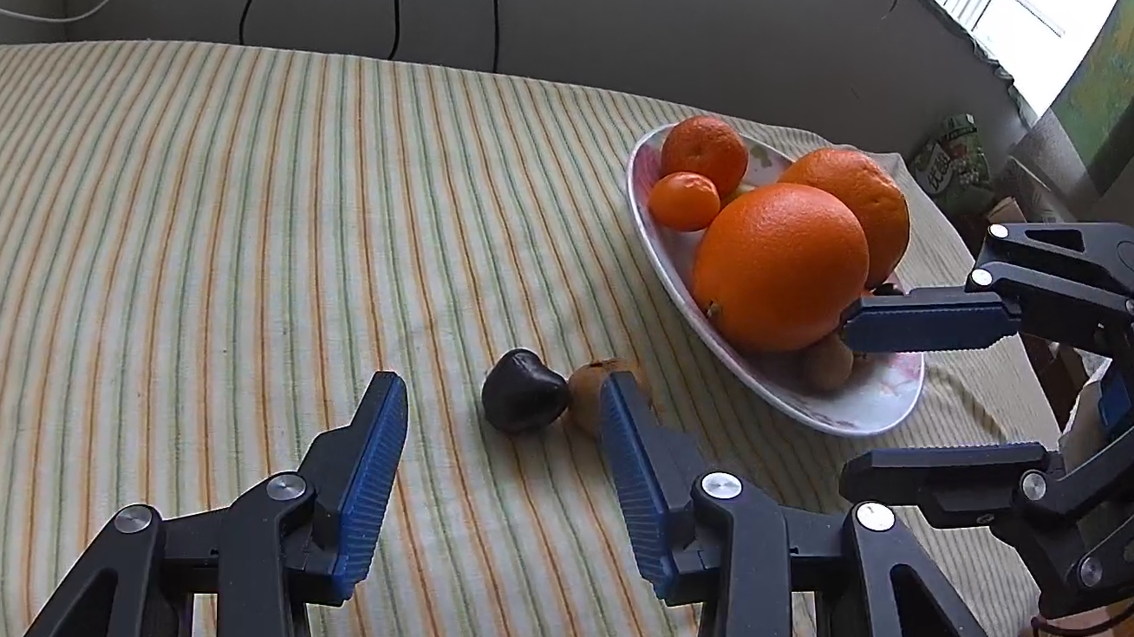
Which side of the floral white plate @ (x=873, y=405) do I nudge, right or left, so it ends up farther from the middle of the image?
left
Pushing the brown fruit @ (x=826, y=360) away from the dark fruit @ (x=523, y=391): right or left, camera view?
right
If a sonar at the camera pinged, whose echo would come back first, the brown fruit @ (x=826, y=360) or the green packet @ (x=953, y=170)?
the brown fruit
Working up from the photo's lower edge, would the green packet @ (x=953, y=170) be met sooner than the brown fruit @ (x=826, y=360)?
no
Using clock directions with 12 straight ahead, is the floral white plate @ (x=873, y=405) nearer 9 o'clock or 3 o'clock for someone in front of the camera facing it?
9 o'clock
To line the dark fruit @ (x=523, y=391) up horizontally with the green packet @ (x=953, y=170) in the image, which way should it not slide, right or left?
left
